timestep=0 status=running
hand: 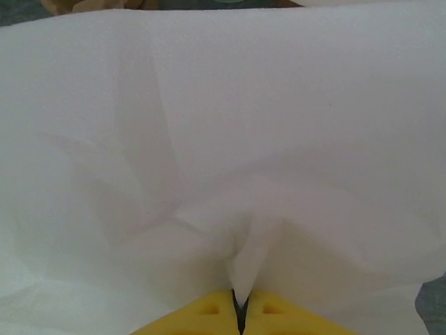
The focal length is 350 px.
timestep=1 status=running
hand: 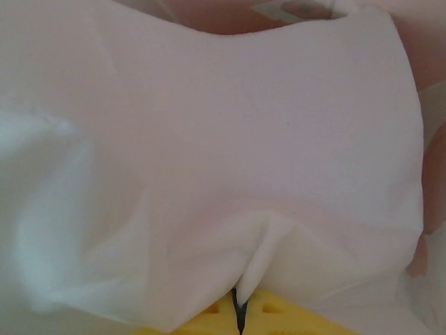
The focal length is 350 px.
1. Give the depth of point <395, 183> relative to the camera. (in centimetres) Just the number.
10.6
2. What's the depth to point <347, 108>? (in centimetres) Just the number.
10.4
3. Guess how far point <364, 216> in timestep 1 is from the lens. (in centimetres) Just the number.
10.3
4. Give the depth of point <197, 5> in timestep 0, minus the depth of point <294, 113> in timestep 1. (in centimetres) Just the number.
35.0
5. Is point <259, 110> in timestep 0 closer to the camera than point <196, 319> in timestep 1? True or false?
false
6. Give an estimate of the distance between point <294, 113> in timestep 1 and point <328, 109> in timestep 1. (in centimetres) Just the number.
1.1
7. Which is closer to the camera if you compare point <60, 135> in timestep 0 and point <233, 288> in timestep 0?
point <233, 288> in timestep 0
